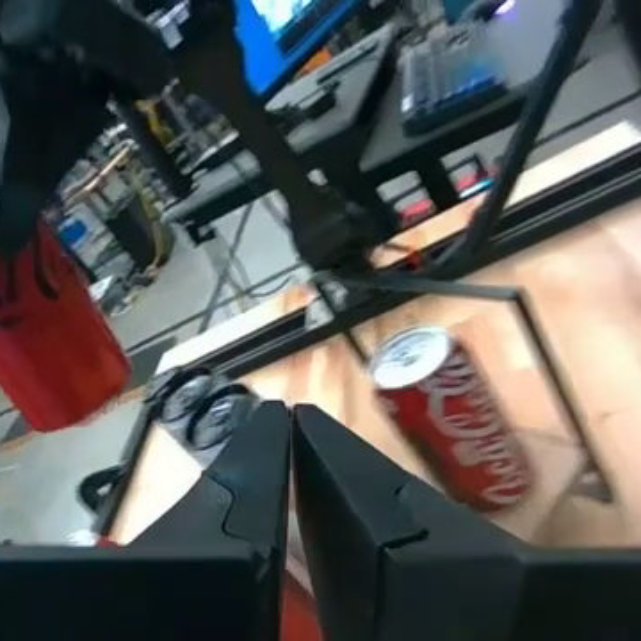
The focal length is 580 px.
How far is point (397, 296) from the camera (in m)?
0.70
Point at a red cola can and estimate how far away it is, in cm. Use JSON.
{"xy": [15, 301], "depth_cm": 26.2}
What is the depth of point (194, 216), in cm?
121.1
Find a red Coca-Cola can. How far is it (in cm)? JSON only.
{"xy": [438, 401], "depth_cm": 32.7}
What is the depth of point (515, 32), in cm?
100.4
